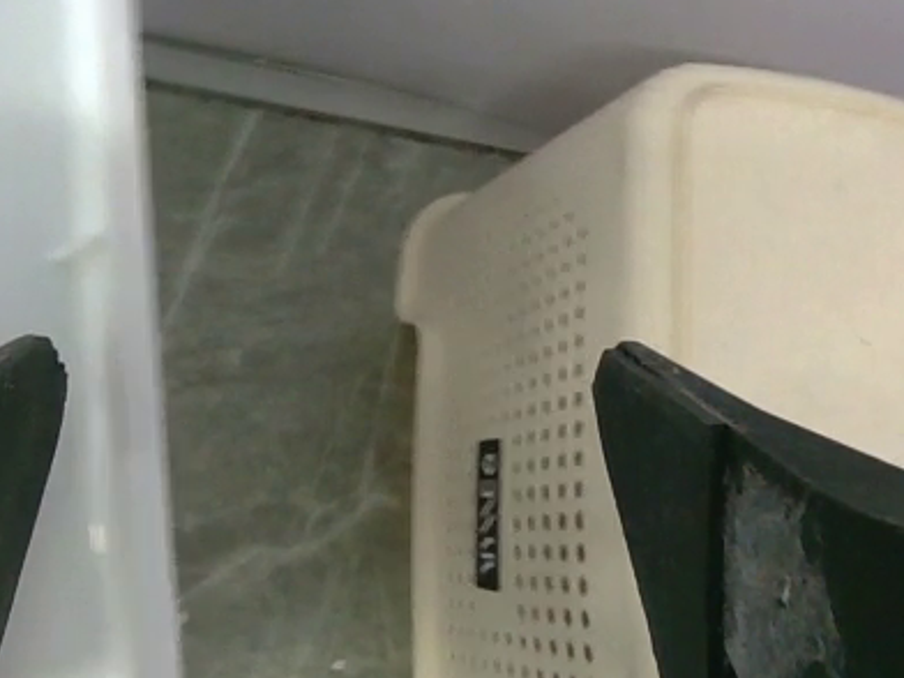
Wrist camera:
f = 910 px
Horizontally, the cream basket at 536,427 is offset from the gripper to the right.
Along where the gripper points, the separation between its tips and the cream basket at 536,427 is 0.076 m.
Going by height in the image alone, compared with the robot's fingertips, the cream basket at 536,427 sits lower.
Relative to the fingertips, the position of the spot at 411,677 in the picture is lower.
